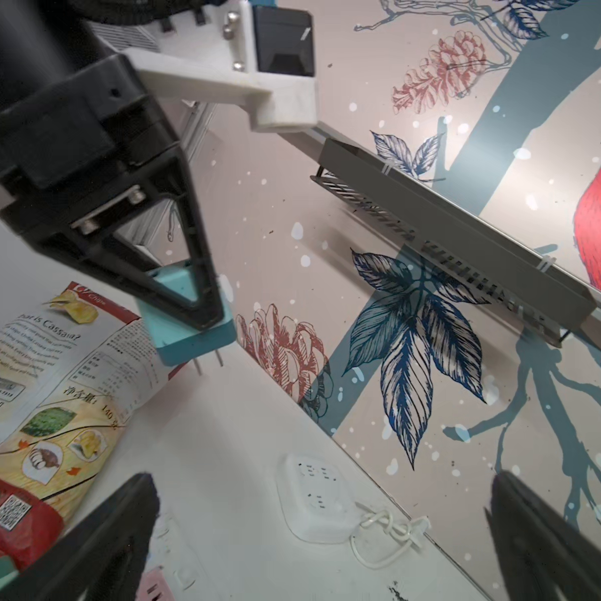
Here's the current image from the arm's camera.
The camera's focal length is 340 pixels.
(1) For the next grasp on the teal plug near (190, 341), shift left or shift right?
Solution: left
(2) Checking: how far is the teal plug near (190, 341) from my camera right now?
Solution: roughly 6.8 inches
